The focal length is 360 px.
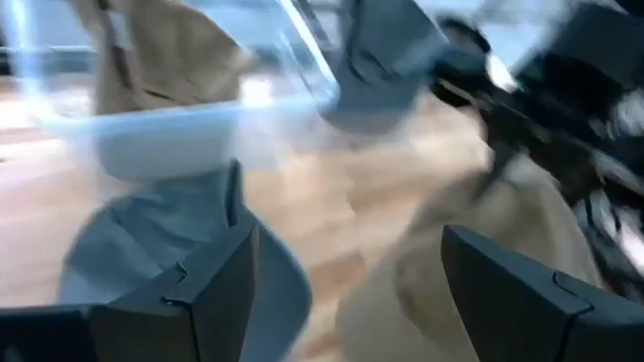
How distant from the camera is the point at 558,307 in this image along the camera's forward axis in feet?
0.202

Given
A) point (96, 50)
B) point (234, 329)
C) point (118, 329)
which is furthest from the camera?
point (96, 50)

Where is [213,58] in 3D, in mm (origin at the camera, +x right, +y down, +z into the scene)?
(-121, -137, 403)

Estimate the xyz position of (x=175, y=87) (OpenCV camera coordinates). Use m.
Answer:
(-0.171, -0.110, 0.424)

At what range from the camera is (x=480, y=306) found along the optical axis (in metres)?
0.086

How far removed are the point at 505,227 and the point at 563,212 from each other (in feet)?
0.118

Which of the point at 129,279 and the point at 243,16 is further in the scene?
the point at 243,16

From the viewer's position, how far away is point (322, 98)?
1.180ft

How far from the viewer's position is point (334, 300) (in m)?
0.403

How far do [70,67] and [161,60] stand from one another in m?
0.133

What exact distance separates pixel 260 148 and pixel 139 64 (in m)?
0.167

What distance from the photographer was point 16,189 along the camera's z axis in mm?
355

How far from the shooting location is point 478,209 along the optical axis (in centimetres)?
24.3

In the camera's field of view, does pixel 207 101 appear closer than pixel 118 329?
No

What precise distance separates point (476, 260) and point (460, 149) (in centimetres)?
56.7

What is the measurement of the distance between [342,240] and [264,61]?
238mm

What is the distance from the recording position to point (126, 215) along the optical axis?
0.354 meters

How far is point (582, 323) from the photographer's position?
0.187 ft

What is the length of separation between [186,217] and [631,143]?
0.384 m

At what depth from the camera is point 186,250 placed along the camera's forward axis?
0.372 meters

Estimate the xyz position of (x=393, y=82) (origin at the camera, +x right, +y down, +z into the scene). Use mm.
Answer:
(106, -144, 525)

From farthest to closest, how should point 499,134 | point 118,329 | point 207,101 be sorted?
point 207,101, point 499,134, point 118,329

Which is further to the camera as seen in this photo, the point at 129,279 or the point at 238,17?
the point at 238,17
